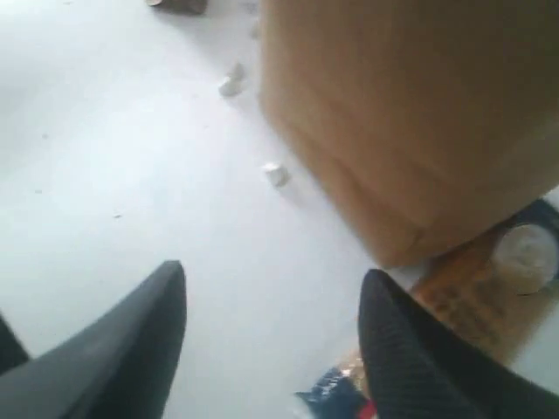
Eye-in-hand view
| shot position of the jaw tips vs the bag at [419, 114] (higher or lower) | lower |
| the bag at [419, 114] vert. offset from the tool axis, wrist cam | up 3 cm |
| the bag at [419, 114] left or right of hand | right |
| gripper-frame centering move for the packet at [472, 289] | right 16 cm and down 13 cm |
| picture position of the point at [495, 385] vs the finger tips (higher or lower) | lower |
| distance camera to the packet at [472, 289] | 35 cm |
